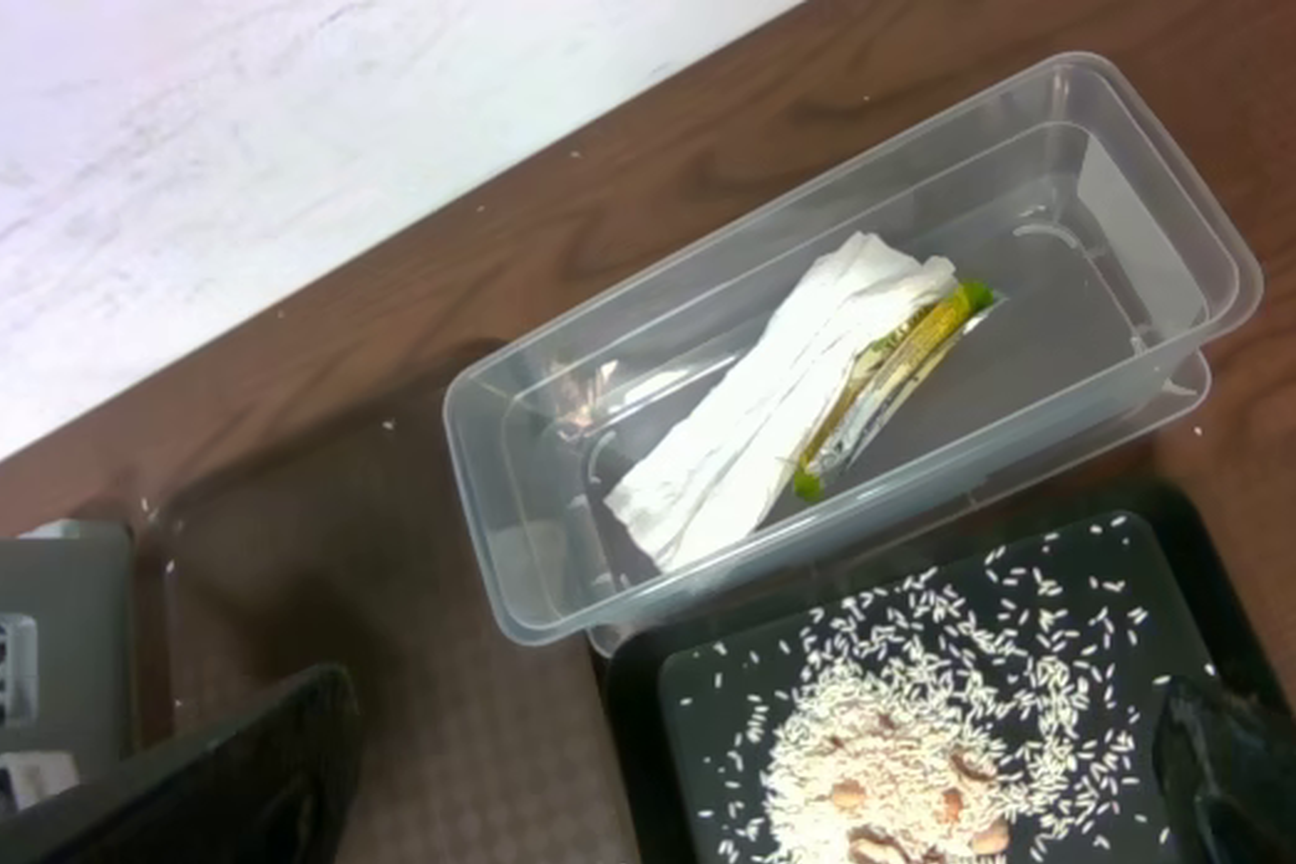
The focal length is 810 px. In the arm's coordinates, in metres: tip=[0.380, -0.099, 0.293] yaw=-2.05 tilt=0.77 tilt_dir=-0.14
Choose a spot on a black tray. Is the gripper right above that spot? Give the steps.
Black tray: pixel (664, 731)
Where the gripper would land: (946, 698)
Offset right in the picture ~ -0.139 m
Offset up in the picture ~ -0.017 m
Picture right, in the arm's axes = (cos(yaw), sin(yaw)) = (cos(-2.05), sin(-2.05)) = (-0.461, -0.887)
Picture up, in the arm's axes = (-sin(yaw), cos(yaw)) = (0.887, -0.461)
Move = offset right * picture right + offset up * picture up = -0.139 * (-0.461, -0.887) + (-0.017) * (0.887, -0.461) = (0.049, 0.131) m
Target = tip + move = (0.380, -0.099) + (0.049, 0.131) = (0.429, 0.032) m
Distance to move = sqrt(0.049**2 + 0.131**2) = 0.140 m
Lined up (within 0.02 m)? 0.140 >= 0.02, so no
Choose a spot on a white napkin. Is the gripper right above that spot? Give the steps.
White napkin: pixel (691, 497)
Where the gripper would land: (946, 698)
Offset right in the picture ~ -0.119 m
Offset up in the picture ~ 0.096 m
Picture right, in the arm's axes = (cos(yaw), sin(yaw)) = (cos(-2.05), sin(-2.05)) = (-0.461, -0.887)
Picture up, in the arm's axes = (-sin(yaw), cos(yaw)) = (0.887, -0.461)
Move = offset right * picture right + offset up * picture up = -0.119 * (-0.461, -0.887) + 0.096 * (0.887, -0.461) = (0.140, 0.061) m
Target = tip + move = (0.380, -0.099) + (0.140, 0.061) = (0.520, -0.038) m
Distance to move = sqrt(0.140**2 + 0.061**2) = 0.153 m
Lined up (within 0.02 m)? 0.153 >= 0.02, so no
